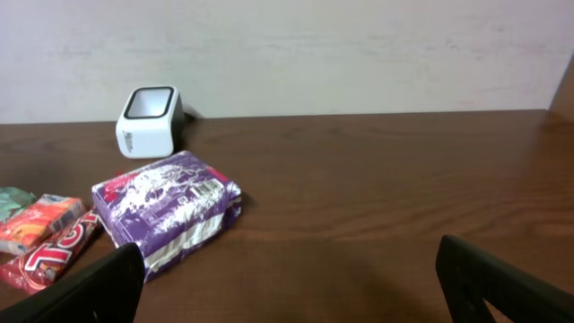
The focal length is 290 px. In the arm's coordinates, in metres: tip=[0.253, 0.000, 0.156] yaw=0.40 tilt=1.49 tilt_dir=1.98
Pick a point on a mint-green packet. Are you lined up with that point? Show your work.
Mint-green packet: at (16, 198)
Where the gripper would land, going straight down: below the picture
Offset right in the picture ≈ -0.310 m
Offset up in the picture ≈ 0.195 m
Picture right, in the arm's axes = (cos(yaw), sin(yaw)) = (cos(0.40), sin(0.40)) = (0.921, 0.389)
Picture up, in the arm's axes = (-sin(yaw), cos(yaw)) = (-0.389, 0.921)
Move = offset right × picture right + offset up × picture up = -0.310 × (0.921, 0.389) + 0.195 × (-0.389, 0.921) = (-0.361, 0.059) m
Goal = tip + move = (0.253, 0.000) + (-0.361, 0.059) = (-0.108, 0.059) m
Length of the move = √((-0.361)² + 0.059²) = 0.366 m
Lined up (within 0.02 m)? 0.366 ≥ 0.02, so no
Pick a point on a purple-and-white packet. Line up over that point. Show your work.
Purple-and-white packet: at (166, 205)
Where the gripper would land, going straight down: below the picture
Offset right in the picture ≈ -0.119 m
Offset up in the picture ≈ 0.157 m
Picture right, in the arm's axes = (cos(yaw), sin(yaw)) = (cos(0.40), sin(0.40)) = (0.921, 0.389)
Picture up, in the arm's axes = (-sin(yaw), cos(yaw)) = (-0.389, 0.921)
Move = offset right × picture right + offset up × picture up = -0.119 × (0.921, 0.389) + 0.157 × (-0.389, 0.921) = (-0.171, 0.098) m
Goal = tip + move = (0.253, 0.000) + (-0.171, 0.098) = (0.082, 0.098) m
Length of the move = √((-0.171)² + 0.098²) = 0.197 m
Lined up before moving (within 0.02 m)? 0.197 ≥ 0.02, so no
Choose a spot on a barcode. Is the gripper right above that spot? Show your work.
Barcode: at (208, 187)
Where the gripper would land, going straight down: below the picture
Offset right in the picture ≈ -0.086 m
Offset up in the picture ≈ 0.189 m
Picture right, in the arm's axes = (cos(yaw), sin(yaw)) = (cos(0.40), sin(0.40)) = (0.921, 0.389)
Picture up, in the arm's axes = (-sin(yaw), cos(yaw)) = (-0.389, 0.921)
Move = offset right × picture right + offset up × picture up = -0.086 × (0.921, 0.389) + 0.189 × (-0.389, 0.921) = (-0.153, 0.141) m
Goal = tip + move = (0.253, 0.000) + (-0.153, 0.141) = (0.100, 0.141) m
Length of the move = √((-0.153)² + 0.141²) = 0.208 m
Lined up (within 0.02 m)? 0.208 ≥ 0.02, so no
